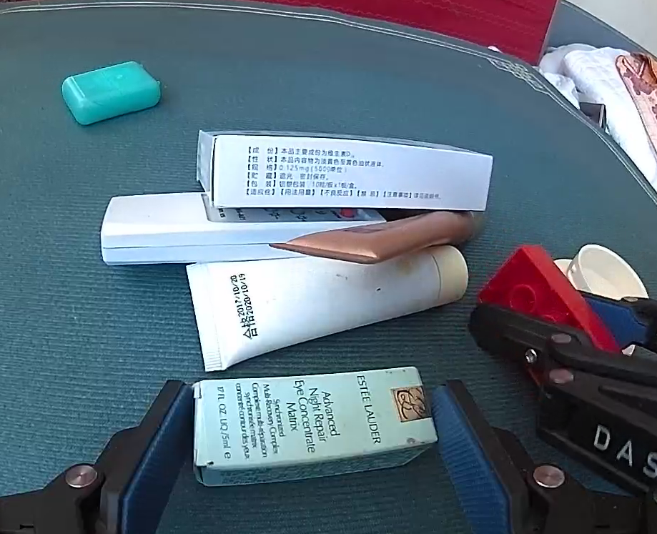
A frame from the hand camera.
1. Of point [58, 377] and point [491, 229], is the latter farther from the camera? Format: JSON
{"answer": true}
2. Depth check: which is nearer the camera, point [485, 472] or point [203, 82]? Format: JSON
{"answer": "point [485, 472]"}
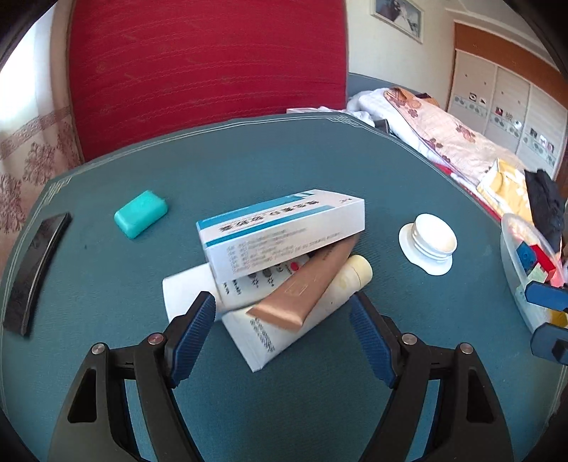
3. Of point [388, 105] and point [377, 76], is the latter farther from the camera? Format: JSON
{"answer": true}
4. Depth check: which is nearer the camera, point [262, 130] or point [195, 381]? Format: JSON
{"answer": "point [195, 381]"}
